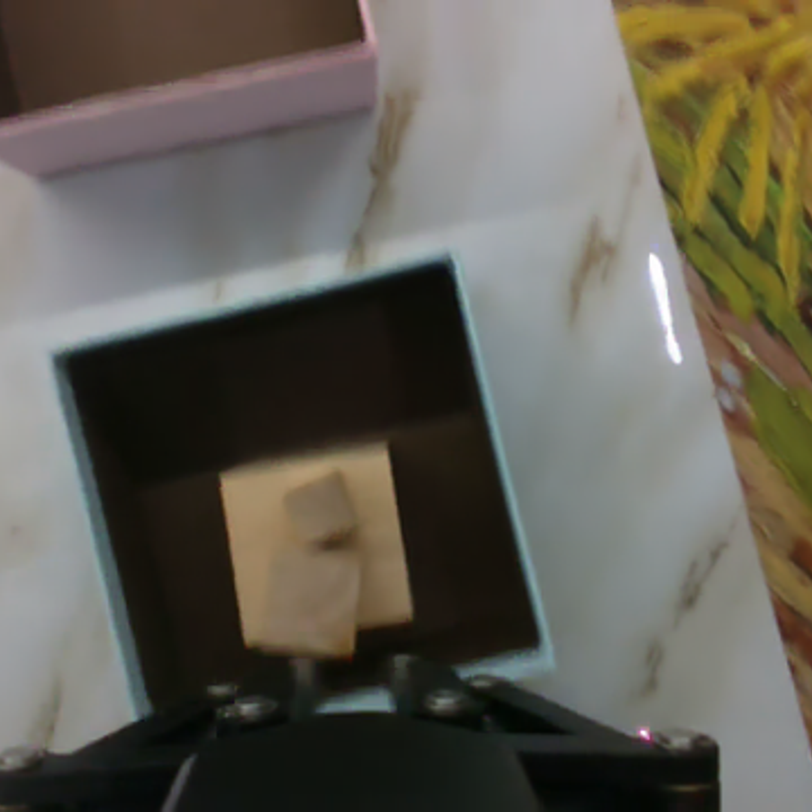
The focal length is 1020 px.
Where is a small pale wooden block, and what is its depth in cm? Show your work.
Location: (319, 499)
Endpoints: (293, 522), (350, 503)
Apparent size = √((350 - 293)² + (522 - 503)²) = 60 px
Actual size ≈ 2.0 cm
Depth = focal length × actual size / apparent size = 1020 × 2.0 / 60 = 34.0 cm
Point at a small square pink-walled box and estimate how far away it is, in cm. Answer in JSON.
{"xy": [93, 80], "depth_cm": 41.0}
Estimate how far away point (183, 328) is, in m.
0.367
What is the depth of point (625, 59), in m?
0.408
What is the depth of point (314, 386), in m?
0.410
